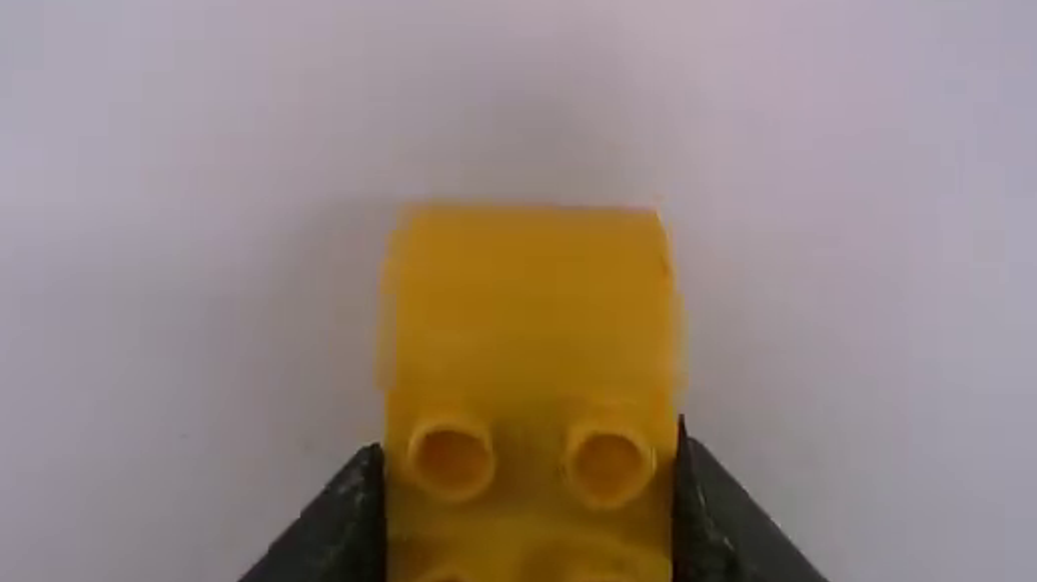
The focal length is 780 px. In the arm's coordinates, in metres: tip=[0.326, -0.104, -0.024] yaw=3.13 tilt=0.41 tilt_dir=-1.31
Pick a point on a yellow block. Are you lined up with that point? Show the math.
Yellow block: pixel (533, 499)
Going straight down, the gripper lands at: (513, 488)
Gap right in the image ~ 0.004 m
Gap up in the image ~ 0.005 m
Image right, in the arm's axes = (cos(yaw), sin(yaw)) = (cos(3.13), sin(3.13)) = (-1.000, 0.012)
Image up, in the arm's axes = (-sin(yaw), cos(yaw)) = (-0.012, -1.000)
Move = gap right * image right + gap up * image up = 0.004 * (-1.000, 0.012) + 0.005 * (-0.012, -1.000) = (-0.004, -0.005) m
Goal = tip + move = (0.326, -0.104) + (-0.004, -0.005) = (0.322, -0.109) m
Distance to move = sqrt((-0.004)**2 + (-0.005)**2) = 0.006 m
Lined up (within 0.02 m)? 0.006 < 0.02, so yes
